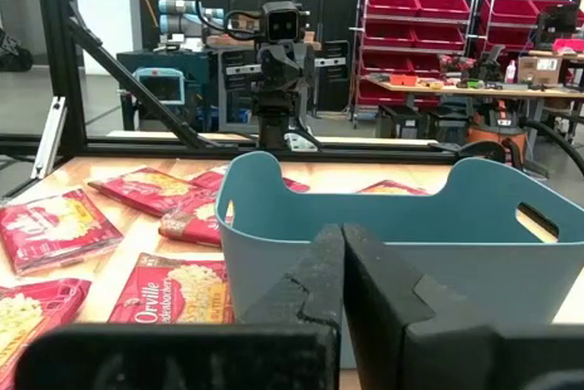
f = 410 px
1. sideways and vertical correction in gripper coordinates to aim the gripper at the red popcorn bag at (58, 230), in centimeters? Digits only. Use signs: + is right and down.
(-27.8, 16.6)
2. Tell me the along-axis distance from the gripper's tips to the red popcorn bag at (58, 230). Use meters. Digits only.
0.302
